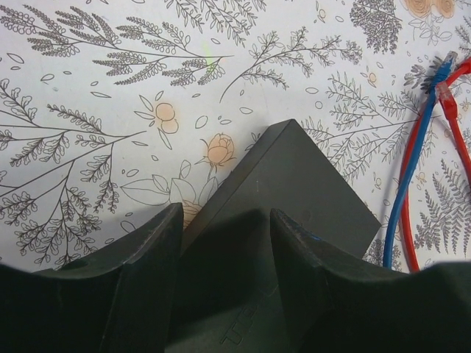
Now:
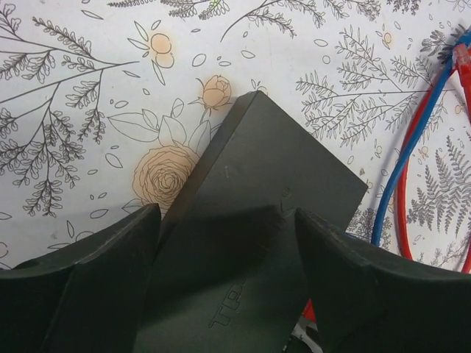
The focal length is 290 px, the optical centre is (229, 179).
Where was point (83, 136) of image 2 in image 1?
[99, 207]
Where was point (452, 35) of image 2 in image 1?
[430, 67]
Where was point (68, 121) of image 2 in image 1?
[83, 195]
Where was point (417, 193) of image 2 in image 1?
[421, 218]
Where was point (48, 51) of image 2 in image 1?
[62, 133]
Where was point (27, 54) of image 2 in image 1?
[43, 139]
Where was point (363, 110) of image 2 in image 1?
[358, 147]
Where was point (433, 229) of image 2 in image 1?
[441, 251]
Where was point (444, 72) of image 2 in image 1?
[429, 101]
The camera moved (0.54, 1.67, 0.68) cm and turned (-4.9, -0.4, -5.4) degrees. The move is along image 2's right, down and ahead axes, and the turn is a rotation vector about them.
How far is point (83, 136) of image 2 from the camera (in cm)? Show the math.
Match in image 1: (99, 207)
Lens distortion: small
With the camera's turn undone = (99, 207) rotated by (4.9, 0.4, 5.4) degrees = (101, 170)
Disparity in y = 170 − 136 = 34 px
Pixels from centre = 170 − 179 = -9 px
Depth = (focal length × move down − pixels from centre × move ahead) / disparity = (290 × 1.67 − (-9) × 0.68) / 34 = (484.3 − (-6.12)) / 34 = 490.42 / 34 = 14.4 cm
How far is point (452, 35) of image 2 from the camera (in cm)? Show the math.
Match in image 1: (430, 67)
Lens distortion: small
With the camera's turn undone = (430, 67) rotated by (4.9, 0.4, 5.4) degrees = (451, 58)
Disparity in y = 58 − 35 = 23 px
Pixels from centre = 58 − 179 = -121 px
Depth = (focal length × move down − pixels from centre × move ahead) / disparity = (290 × 1.67 − (-121) × 0.68) / 23 = (484.3 − (-82.28)) / 23 = 566.58 / 23 = 24.6 cm
